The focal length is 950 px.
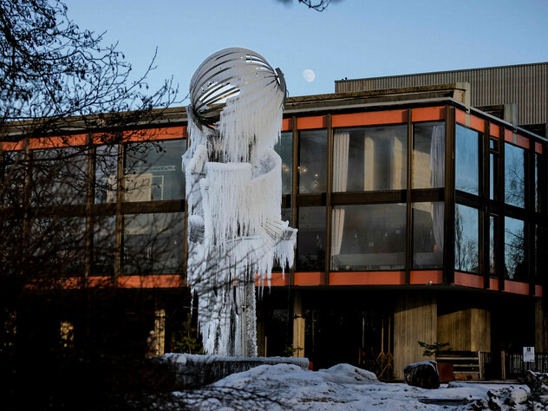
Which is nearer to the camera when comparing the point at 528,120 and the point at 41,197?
the point at 41,197

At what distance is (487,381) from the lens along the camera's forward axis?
35.1 m

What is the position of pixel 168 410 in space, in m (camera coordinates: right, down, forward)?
(-0.85, 1.65, 7.68)

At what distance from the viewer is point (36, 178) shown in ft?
27.8

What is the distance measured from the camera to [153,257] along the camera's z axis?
7620mm

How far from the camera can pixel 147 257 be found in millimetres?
7753

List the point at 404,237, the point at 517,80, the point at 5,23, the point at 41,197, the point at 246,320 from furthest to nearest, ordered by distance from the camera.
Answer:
the point at 517,80
the point at 404,237
the point at 246,320
the point at 5,23
the point at 41,197

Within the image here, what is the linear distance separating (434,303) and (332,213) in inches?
220

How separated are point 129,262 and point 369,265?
3127cm

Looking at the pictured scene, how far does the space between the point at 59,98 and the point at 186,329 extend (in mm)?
4694

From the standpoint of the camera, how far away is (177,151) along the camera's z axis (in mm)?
41903

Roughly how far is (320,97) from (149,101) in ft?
96.2

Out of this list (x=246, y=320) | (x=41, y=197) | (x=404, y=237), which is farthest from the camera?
(x=404, y=237)

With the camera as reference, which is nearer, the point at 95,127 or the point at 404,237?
the point at 95,127

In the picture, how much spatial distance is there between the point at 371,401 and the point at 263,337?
25.6m

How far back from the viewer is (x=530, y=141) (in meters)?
43.1

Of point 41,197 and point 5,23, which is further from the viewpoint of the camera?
point 5,23

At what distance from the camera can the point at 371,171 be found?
1554 inches

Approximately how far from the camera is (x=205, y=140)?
75.6 ft

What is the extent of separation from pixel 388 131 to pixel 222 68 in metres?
17.5

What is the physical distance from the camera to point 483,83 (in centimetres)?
6689

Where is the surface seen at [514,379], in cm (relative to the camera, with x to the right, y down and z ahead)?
(917, 663, 3607)

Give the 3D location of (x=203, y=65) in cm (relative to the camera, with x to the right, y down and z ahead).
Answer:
(-173, -343, 2331)
